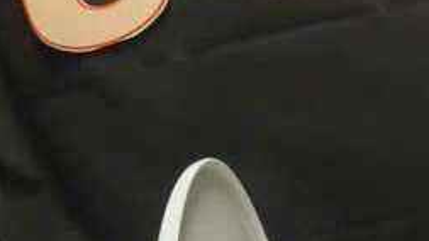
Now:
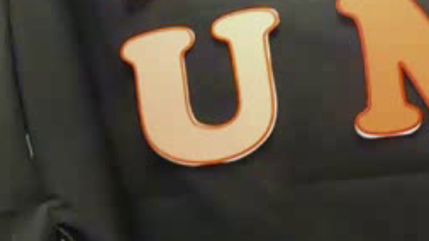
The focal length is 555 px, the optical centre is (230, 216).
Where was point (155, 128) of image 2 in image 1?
[42, 20]
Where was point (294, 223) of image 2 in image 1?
[208, 97]
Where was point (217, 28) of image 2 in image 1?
out of view
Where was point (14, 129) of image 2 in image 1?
out of view
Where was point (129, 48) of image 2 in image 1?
out of view
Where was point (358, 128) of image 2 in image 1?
out of view
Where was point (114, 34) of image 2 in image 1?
out of view
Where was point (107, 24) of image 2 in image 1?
out of view
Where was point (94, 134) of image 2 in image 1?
out of view
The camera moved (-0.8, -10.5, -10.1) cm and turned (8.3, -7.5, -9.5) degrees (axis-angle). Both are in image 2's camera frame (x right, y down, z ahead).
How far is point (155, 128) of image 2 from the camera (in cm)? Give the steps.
In image 1: (42, 20)
Lens distortion: too large to triangulate
Depth by eye ~ 113.6 cm
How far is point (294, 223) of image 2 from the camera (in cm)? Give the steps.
In image 1: (208, 97)
Lens distortion: too large to triangulate
Depth by eye ~ 105.6 cm
